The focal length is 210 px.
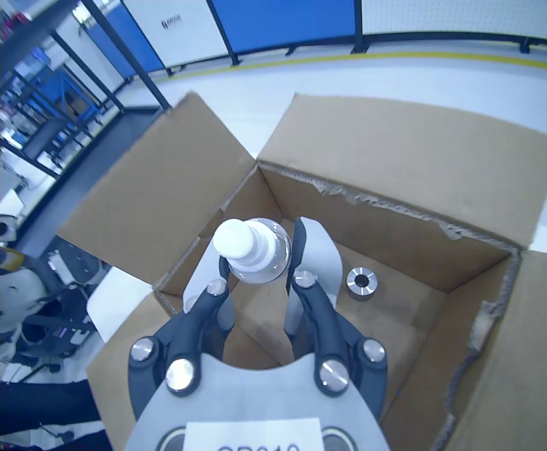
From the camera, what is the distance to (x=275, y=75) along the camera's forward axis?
2.029 meters

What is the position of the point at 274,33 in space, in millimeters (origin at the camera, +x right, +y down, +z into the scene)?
(119, -1998, 1981)

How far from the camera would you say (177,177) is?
26.3 cm

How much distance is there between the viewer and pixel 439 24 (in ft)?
4.225

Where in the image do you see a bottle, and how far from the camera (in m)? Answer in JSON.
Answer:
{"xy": [233, 241], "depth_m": 0.089}

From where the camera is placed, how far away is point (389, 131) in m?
0.225

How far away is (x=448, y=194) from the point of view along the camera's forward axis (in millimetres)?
184

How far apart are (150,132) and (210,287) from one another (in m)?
0.230

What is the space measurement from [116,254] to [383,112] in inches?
14.20

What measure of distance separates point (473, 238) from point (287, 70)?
2.435 meters

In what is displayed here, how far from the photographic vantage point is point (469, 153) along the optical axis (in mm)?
185

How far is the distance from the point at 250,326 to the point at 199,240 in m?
0.176

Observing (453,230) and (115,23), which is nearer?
(453,230)

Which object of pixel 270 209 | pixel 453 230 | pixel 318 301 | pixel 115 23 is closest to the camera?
pixel 318 301

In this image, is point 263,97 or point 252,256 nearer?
point 252,256

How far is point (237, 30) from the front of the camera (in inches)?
83.83

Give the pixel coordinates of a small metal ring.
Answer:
(362, 282)

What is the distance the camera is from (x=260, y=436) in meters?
0.049

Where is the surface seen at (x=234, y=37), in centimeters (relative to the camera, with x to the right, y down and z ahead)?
(-32.7, -218.2, 222.0)
